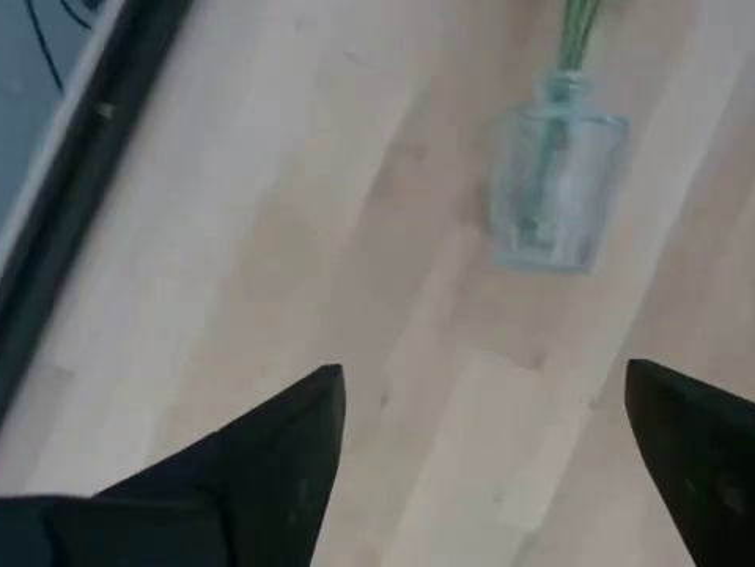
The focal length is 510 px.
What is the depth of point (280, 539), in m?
0.07
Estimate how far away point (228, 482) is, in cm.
6.0
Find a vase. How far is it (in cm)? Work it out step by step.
Location: (559, 199)
Opposite edges: (542, 269), (572, 71)
Apparent span = √((572 − 542)² + (269 − 71)²) = 200 px
Real span ≈ 11.7 cm
Distance = focal length × real span / apparent span = 510 × 11.7 / 200 = 29.8 cm
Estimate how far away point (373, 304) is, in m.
0.28
